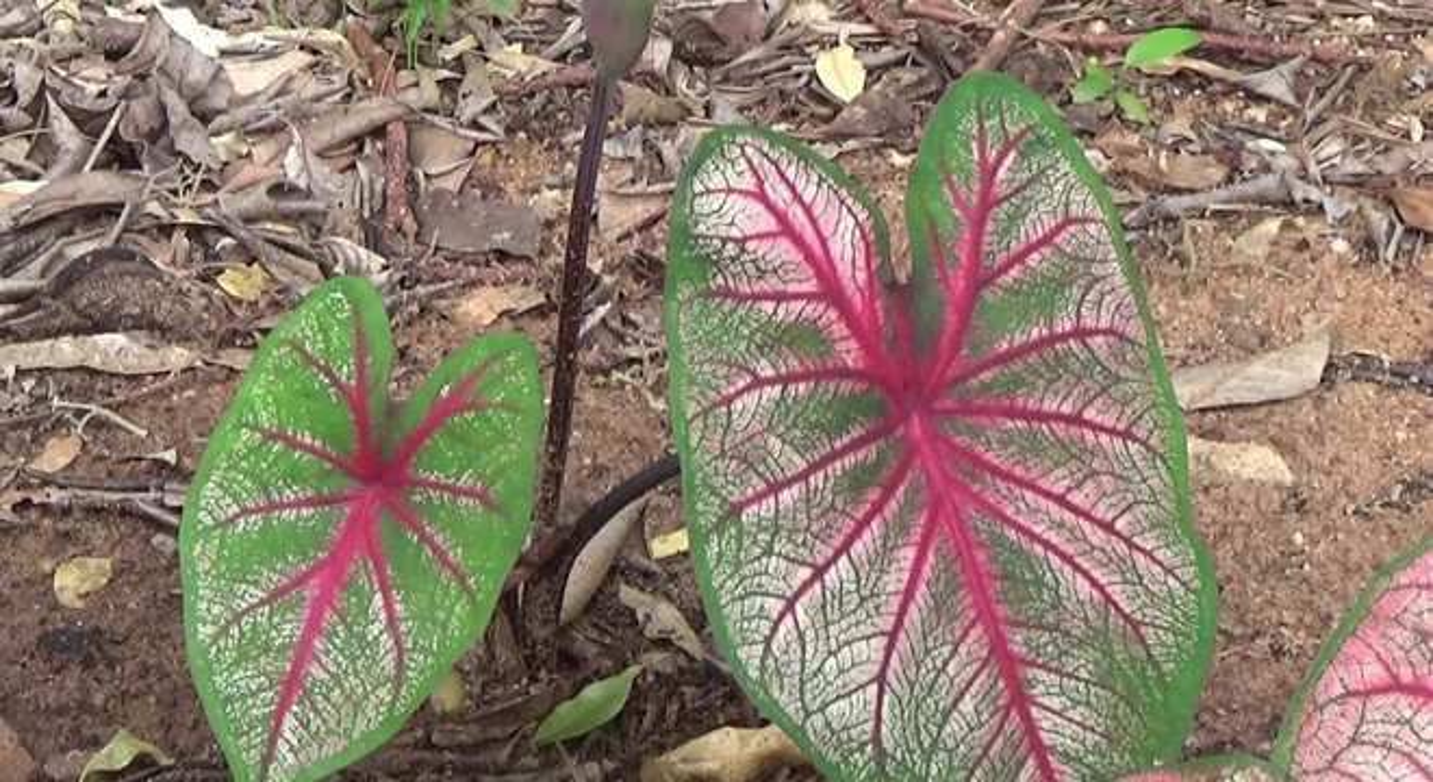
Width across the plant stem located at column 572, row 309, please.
6 millimetres
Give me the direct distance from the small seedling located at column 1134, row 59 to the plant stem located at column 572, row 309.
380 millimetres
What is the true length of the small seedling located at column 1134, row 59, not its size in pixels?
54 millimetres
